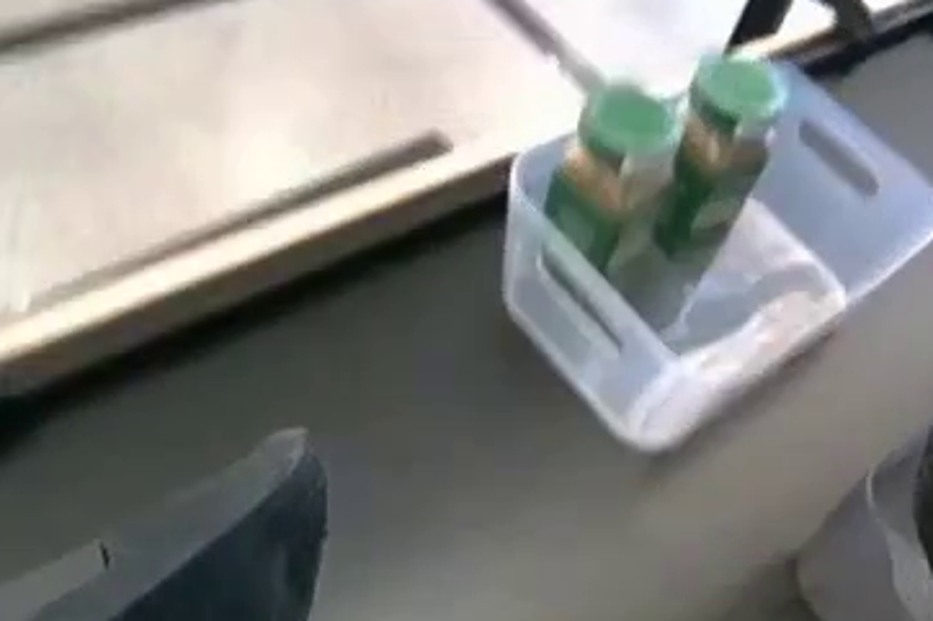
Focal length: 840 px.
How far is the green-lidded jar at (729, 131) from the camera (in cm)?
44.1
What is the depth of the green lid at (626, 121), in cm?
39.8
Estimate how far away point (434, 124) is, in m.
1.68
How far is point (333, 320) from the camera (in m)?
0.43
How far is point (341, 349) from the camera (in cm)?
41.9
